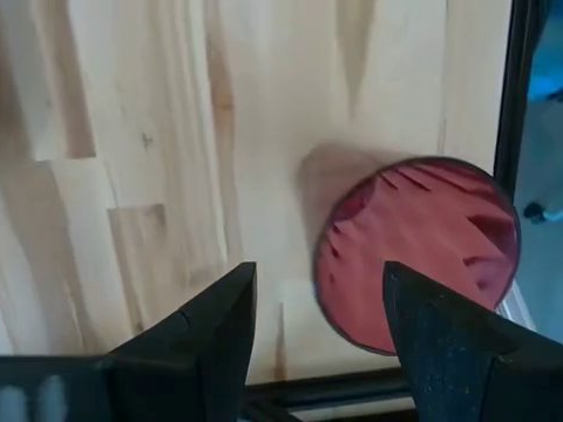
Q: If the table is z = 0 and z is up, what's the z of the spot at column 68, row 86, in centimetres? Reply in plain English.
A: It's 0.0 cm up.
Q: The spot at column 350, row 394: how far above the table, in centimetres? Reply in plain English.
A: It's 1.8 cm up.
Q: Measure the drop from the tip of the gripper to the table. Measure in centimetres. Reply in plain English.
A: I'd estimate 19.8 cm.
